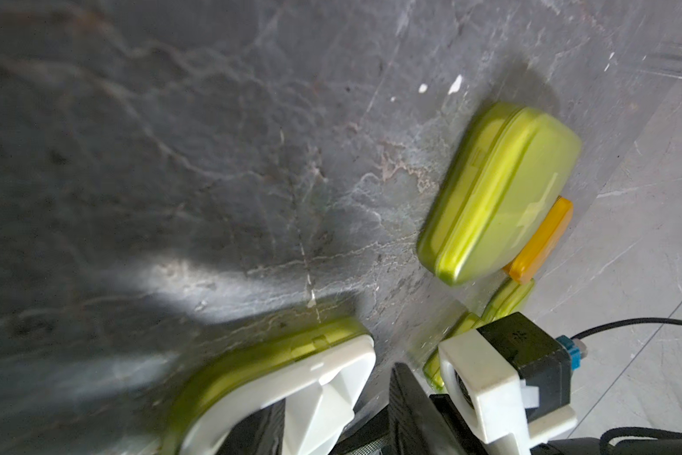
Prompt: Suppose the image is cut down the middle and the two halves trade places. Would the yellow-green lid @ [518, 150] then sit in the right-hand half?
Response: no

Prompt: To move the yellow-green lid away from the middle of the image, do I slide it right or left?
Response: right

